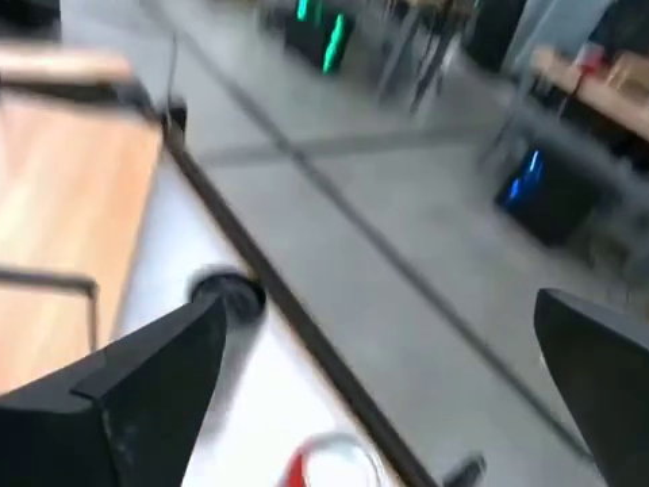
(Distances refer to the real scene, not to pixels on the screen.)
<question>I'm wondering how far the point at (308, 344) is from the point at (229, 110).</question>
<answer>7.6 ft</answer>
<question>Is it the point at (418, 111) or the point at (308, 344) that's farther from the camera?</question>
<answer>The point at (418, 111) sits farther back.</answer>
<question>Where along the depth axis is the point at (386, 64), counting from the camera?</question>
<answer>That's 11.0 ft.</answer>
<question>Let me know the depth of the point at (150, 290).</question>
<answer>The camera is 1.6 ft from the point at (150, 290).</answer>
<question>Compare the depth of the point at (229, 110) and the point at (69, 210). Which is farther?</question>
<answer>The point at (229, 110) is further away.</answer>
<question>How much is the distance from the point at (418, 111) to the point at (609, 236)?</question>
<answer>Around 5.5 ft, point to point.</answer>
